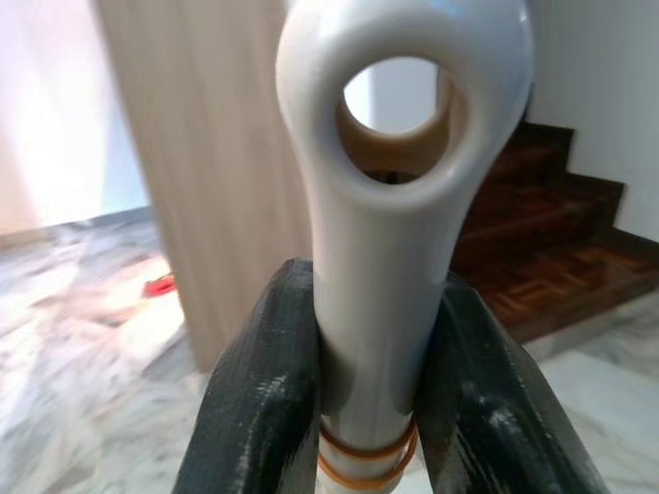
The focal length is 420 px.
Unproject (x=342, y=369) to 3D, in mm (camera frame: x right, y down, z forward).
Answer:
(1, 21, 70)

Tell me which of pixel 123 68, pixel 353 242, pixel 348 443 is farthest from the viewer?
pixel 123 68

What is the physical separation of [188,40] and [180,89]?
0.11 meters

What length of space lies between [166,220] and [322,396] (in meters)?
1.02

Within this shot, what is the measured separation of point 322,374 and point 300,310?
1.4 centimetres

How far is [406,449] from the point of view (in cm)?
8.9

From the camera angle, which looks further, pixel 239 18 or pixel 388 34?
pixel 239 18

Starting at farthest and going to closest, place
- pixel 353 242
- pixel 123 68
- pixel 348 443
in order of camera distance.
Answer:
pixel 123 68
pixel 348 443
pixel 353 242

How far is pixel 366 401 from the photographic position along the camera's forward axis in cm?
7.4

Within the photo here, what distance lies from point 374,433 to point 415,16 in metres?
0.07

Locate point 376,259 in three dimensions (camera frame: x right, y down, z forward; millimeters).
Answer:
(6, 2, 57)

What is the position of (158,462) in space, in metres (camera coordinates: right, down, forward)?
(-0.394, 0.484, 0.927)

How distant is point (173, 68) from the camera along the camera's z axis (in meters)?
0.93

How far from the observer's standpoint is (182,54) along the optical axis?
0.93 metres

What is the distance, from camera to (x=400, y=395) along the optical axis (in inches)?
2.91

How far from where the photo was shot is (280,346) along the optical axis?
0.201 feet

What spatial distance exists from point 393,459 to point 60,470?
115.4 centimetres

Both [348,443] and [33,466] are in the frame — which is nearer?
[348,443]

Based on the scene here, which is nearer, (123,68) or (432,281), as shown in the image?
(432,281)

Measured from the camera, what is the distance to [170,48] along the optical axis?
3.005 feet

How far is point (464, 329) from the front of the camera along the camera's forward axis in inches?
2.58

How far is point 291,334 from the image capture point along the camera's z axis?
0.06 meters
